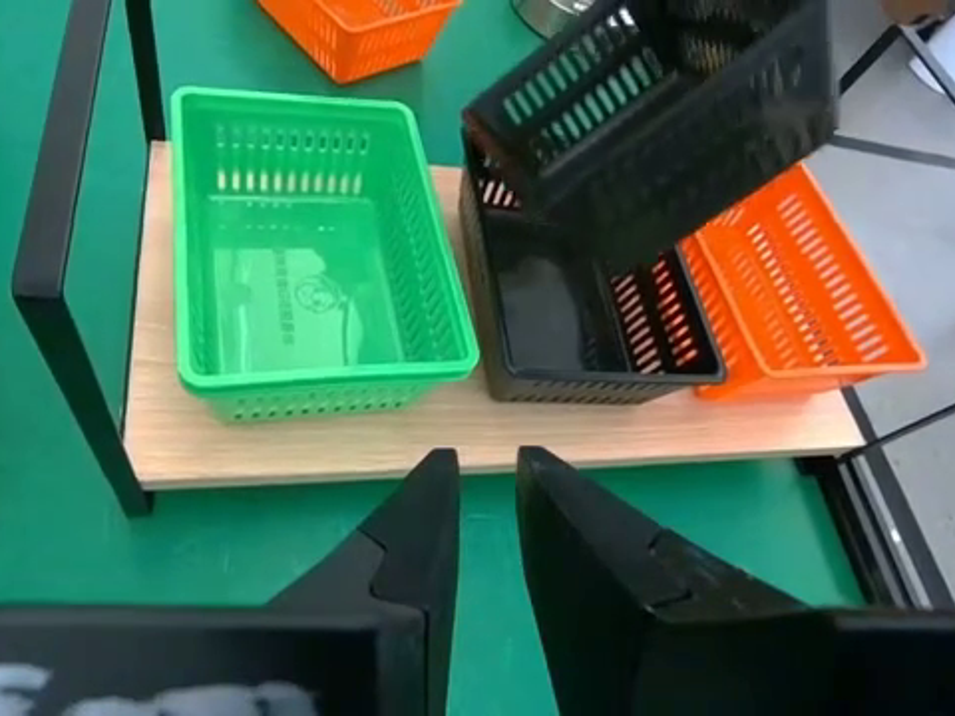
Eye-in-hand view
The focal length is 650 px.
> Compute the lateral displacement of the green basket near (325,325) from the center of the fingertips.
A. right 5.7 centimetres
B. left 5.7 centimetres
B
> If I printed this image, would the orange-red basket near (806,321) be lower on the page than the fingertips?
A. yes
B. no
B
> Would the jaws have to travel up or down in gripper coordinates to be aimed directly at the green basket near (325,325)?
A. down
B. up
A
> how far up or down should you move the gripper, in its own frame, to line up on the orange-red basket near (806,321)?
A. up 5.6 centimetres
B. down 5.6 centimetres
B
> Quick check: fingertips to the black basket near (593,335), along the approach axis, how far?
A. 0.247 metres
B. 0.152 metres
A
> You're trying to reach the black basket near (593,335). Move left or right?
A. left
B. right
B
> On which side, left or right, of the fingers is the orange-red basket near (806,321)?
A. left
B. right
B
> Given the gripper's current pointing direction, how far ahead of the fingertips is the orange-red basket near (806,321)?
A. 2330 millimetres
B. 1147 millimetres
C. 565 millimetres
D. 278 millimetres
D
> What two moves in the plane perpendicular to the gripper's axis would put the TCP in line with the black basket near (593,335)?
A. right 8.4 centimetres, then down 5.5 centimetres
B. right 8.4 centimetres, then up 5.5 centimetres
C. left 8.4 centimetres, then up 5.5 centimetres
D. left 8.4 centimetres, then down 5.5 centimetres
A
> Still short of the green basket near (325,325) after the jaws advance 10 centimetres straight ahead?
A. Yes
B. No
A
